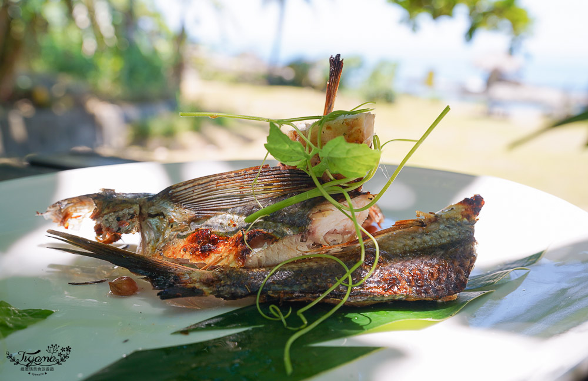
The real-world width of the fish head located at 100,211 is close to 27mm.
Measured along its longest side, the fish tail located at 144,267 is about 78mm.
The real-world length of the fish head located at 100,211 comes to approximately 53mm.
The green leaf garnish located at 348,157 lies at roughly 240mm from the camera.
